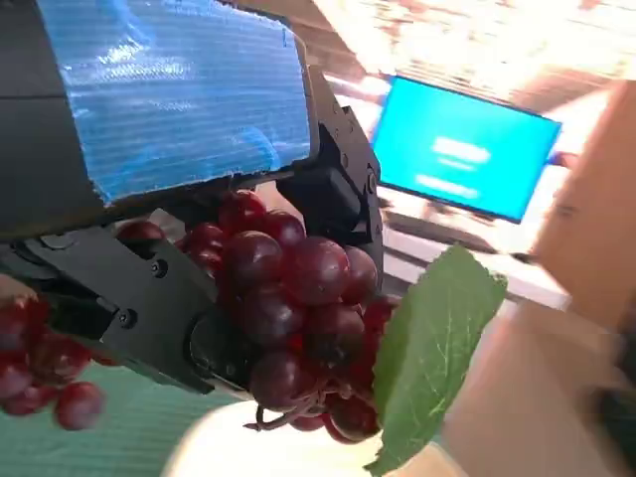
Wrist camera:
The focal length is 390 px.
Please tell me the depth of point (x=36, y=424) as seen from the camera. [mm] 306 millimetres.
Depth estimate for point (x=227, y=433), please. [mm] 293 millimetres.
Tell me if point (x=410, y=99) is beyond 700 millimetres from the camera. Yes.
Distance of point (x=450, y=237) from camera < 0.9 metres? No.
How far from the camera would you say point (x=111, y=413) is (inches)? 13.3 inches.
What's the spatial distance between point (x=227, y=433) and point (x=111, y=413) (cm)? 12.1 centimetres.
